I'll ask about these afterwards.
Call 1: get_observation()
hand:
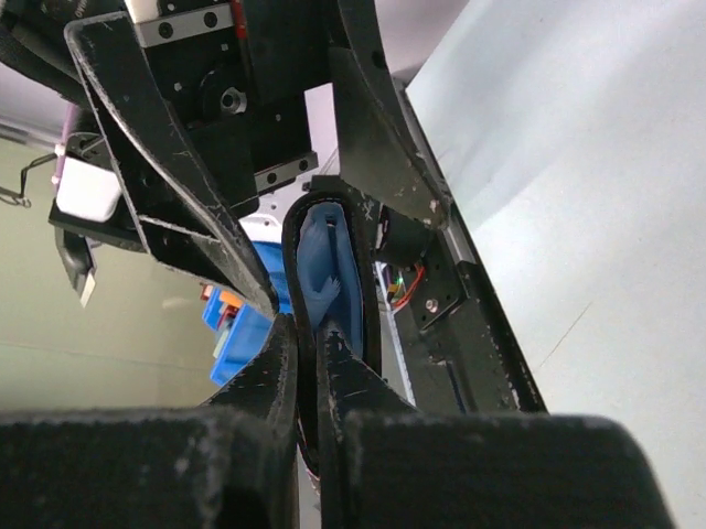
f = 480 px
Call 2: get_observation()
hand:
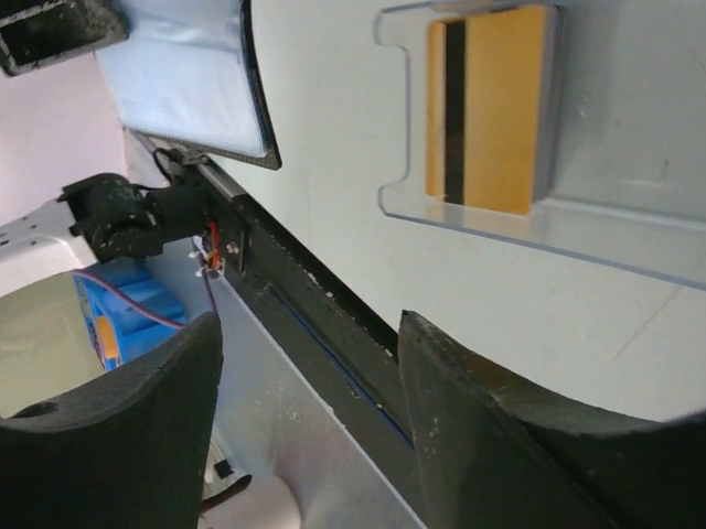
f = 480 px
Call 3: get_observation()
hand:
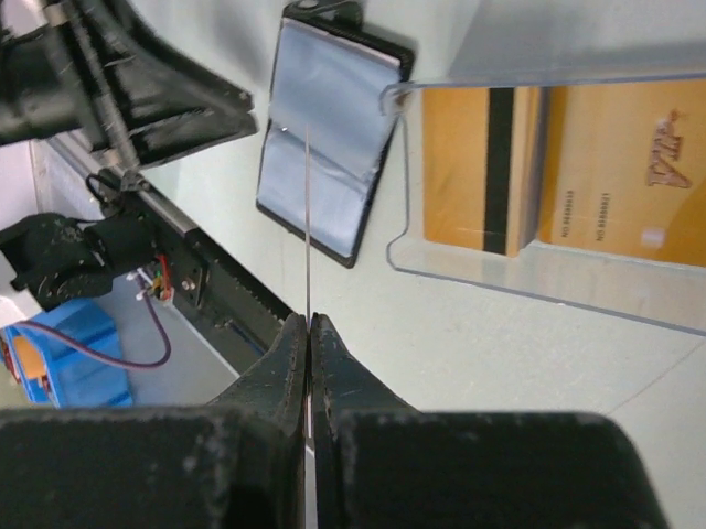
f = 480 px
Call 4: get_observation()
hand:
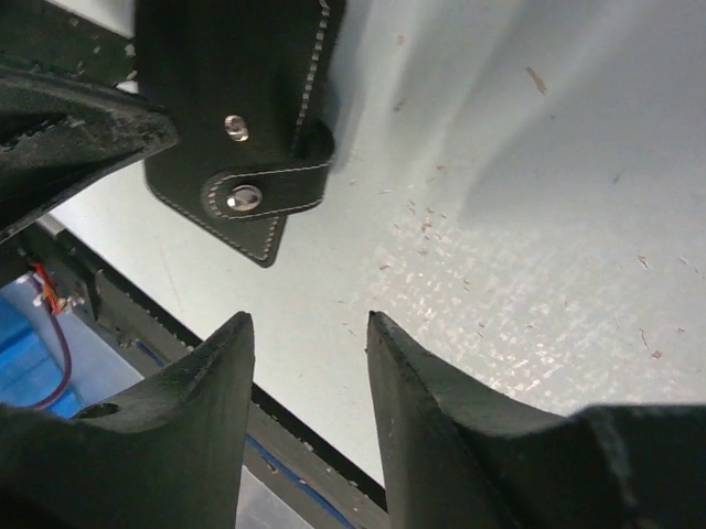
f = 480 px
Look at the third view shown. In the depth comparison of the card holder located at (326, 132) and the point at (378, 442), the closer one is the point at (378, 442).
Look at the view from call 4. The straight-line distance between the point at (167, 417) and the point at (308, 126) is 10 centimetres.
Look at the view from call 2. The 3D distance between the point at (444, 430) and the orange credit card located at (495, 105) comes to 17 centimetres.
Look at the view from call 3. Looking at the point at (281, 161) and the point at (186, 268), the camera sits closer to the point at (281, 161).
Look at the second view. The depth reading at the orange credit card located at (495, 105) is 22 centimetres.
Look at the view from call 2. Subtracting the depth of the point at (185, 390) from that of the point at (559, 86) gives 13 centimetres.
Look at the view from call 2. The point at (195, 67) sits 21 centimetres from the camera.
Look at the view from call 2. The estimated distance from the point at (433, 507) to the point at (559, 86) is 19 centimetres.
